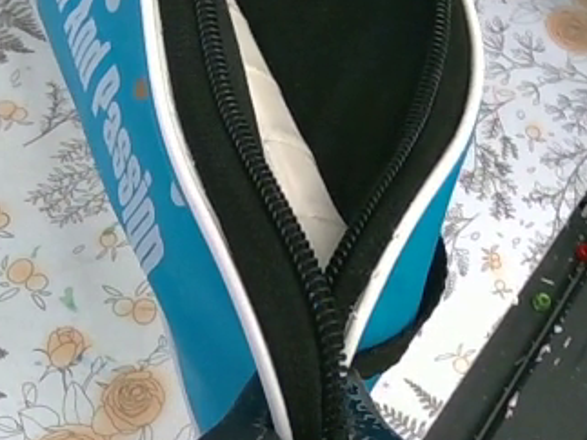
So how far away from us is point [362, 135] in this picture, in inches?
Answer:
6.2
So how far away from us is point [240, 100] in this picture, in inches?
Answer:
5.0
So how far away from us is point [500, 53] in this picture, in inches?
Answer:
17.8
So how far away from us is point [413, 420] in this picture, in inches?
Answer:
12.8
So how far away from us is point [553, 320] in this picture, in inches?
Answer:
14.3
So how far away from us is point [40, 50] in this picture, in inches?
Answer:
15.7
